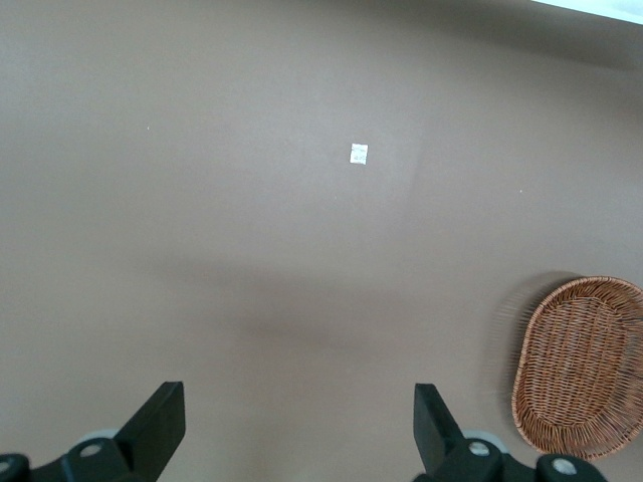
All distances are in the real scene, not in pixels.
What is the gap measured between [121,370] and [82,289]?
0.140 meters

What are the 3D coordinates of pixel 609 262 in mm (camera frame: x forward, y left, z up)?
(622, -458, -27)

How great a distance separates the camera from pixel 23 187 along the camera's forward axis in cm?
57.7

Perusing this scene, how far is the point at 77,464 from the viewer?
0.289 ft

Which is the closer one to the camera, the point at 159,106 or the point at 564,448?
the point at 159,106

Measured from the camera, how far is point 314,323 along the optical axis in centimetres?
61.8

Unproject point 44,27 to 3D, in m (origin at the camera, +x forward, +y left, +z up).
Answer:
(0.548, 0.394, 0.308)

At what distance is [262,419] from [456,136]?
542mm

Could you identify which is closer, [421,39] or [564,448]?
[421,39]

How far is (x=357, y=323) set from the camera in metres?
0.621

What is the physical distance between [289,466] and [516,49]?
2.441 feet

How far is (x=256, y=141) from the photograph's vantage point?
0.578 meters

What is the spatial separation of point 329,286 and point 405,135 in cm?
25.8

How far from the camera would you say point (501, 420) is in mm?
647

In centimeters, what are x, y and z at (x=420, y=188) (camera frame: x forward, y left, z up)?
(59.5, -14.7, 8.8)

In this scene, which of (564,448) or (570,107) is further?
(564,448)

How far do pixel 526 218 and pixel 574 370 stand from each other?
0.876 ft

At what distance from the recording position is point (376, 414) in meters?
0.640

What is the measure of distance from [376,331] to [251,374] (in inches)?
8.31

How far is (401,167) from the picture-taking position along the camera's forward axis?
1.936ft

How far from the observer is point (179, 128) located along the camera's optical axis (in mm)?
572
